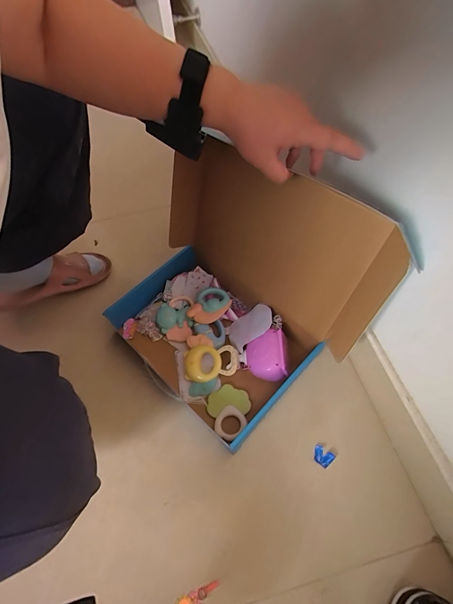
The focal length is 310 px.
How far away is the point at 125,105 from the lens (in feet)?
1.04

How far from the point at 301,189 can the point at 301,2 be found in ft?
0.95

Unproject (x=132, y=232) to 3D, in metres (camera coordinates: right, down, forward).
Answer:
(-0.249, -0.186, 0.825)

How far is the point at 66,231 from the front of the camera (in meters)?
0.57

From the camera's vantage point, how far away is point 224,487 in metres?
0.49

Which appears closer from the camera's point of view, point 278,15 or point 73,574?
point 73,574

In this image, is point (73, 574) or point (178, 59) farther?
point (73, 574)

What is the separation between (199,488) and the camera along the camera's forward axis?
489mm

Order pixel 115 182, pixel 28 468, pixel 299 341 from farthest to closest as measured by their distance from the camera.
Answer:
pixel 115 182
pixel 299 341
pixel 28 468

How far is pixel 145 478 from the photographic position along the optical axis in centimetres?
49.6

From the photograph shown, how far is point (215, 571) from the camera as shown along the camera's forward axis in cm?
43.0

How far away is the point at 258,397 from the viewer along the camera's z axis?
54.0 centimetres

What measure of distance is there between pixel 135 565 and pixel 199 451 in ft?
0.55

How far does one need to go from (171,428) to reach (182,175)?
18.30 inches

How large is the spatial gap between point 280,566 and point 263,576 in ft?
0.09

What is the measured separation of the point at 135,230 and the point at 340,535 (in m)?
0.76

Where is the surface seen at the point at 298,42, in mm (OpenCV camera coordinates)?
(135, -489, 586)

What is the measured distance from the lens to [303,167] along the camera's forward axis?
393 millimetres

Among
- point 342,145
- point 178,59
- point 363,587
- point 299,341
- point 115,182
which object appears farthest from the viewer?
point 115,182

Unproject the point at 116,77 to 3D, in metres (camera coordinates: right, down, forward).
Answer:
(-0.105, -0.214, 0.297)

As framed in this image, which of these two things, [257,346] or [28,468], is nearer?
[28,468]

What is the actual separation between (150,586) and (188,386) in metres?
0.27

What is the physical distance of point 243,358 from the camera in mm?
559
